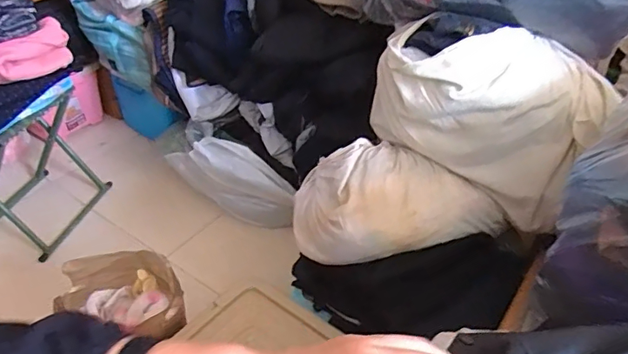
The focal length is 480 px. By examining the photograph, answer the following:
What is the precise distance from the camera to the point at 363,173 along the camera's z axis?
2.760 ft

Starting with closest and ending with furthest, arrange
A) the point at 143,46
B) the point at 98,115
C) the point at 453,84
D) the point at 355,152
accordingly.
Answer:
the point at 453,84
the point at 355,152
the point at 143,46
the point at 98,115

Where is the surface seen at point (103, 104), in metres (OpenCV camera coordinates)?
(-0.862, -0.297, 1.918)

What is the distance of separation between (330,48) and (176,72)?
0.504 metres

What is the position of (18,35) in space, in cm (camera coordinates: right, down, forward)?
(-74.2, -35.7, 116.1)

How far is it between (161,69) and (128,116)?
62.2cm

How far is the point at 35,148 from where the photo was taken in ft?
5.998

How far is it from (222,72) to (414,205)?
0.809m

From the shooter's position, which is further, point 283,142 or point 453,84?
point 283,142

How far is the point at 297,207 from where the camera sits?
0.970 m

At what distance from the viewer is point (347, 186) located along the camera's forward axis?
84.1cm

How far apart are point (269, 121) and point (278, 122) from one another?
83 millimetres

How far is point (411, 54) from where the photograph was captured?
857 mm

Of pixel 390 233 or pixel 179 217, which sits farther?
pixel 179 217

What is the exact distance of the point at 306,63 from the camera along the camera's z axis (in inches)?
50.57

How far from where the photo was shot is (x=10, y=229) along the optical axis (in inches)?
55.94

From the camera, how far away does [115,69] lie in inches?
65.63

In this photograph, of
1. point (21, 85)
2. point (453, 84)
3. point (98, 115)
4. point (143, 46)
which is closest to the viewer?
point (453, 84)

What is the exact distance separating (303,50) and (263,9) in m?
0.166

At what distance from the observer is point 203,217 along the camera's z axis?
155.0cm

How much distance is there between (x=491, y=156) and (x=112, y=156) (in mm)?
1410

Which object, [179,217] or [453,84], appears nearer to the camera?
[453,84]

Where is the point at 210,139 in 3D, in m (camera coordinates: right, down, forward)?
(-0.301, -0.108, 1.385)
